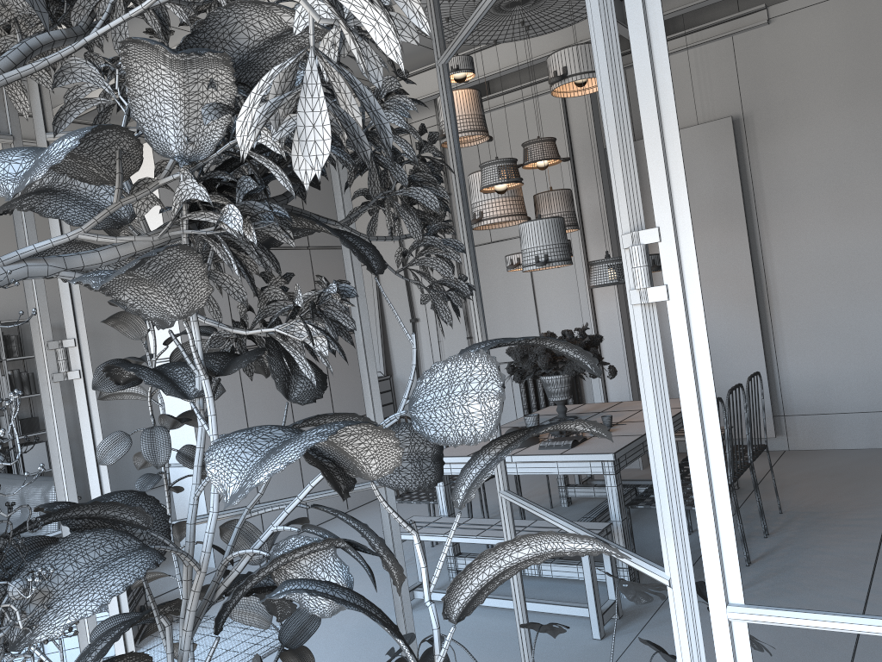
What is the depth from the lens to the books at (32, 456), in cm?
846.8
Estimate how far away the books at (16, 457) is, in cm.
857.4
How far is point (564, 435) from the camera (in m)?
4.759
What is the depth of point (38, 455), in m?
8.367
